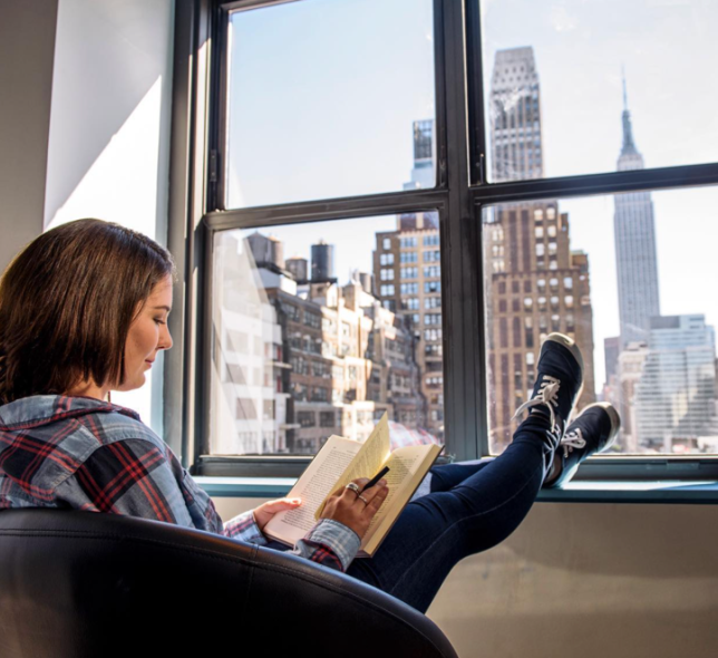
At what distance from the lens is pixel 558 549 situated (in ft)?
5.08

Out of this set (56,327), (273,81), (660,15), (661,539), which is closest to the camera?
(56,327)

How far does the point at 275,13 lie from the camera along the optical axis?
2.22 metres

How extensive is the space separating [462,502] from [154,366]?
1.18 m

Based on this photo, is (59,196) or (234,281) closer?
(59,196)

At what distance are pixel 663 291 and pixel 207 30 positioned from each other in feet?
5.52

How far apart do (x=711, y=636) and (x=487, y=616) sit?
1.58ft

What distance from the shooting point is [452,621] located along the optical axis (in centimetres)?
158

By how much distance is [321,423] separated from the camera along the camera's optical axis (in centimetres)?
200

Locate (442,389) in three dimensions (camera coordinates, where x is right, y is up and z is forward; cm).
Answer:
(24, -17, 187)

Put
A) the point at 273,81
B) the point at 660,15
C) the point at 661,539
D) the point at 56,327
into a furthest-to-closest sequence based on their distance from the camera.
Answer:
1. the point at 273,81
2. the point at 660,15
3. the point at 661,539
4. the point at 56,327

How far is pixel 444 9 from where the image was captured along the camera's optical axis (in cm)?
196

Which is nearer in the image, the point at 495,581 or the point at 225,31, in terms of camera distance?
the point at 495,581

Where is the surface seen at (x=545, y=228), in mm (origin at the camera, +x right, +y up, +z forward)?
(526, 284, 1841)

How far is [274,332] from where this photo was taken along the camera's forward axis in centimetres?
208

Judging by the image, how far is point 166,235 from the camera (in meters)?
2.11

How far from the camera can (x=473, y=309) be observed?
1.83m

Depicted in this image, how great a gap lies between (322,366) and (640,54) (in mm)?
1270

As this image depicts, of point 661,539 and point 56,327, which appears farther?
point 661,539

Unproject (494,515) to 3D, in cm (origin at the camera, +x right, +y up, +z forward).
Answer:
(25, -34, 120)

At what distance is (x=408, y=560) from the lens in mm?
1021

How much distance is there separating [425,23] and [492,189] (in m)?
0.59

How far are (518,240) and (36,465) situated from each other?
4.67 feet
